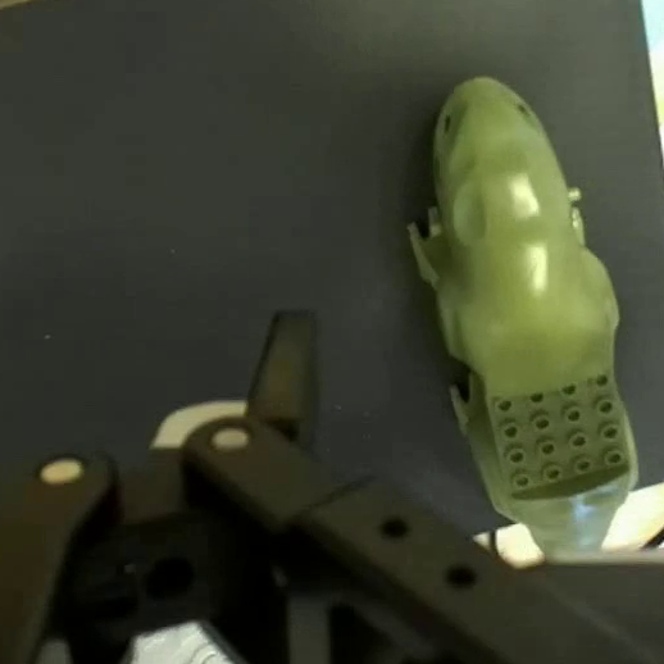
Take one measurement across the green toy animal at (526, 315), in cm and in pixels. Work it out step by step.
True span ~ 4.6 cm
Edges: (444, 337), (613, 293)
Span in pixels = sqrt((613 - 444)**2 + (337 - 293)**2) = 175 px
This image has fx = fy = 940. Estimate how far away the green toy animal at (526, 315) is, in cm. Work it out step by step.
Distance from the camera = focal length * true span / span in pixels = 940 * 4.6 / 175 = 24.7 cm
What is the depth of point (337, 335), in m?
0.276
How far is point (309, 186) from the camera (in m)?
0.254
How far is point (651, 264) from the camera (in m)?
0.279
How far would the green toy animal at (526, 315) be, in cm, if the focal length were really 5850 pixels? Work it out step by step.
Distance from the camera = focal length * true span / span in pixels = 5850 * 4.6 / 175 = 153.8 cm
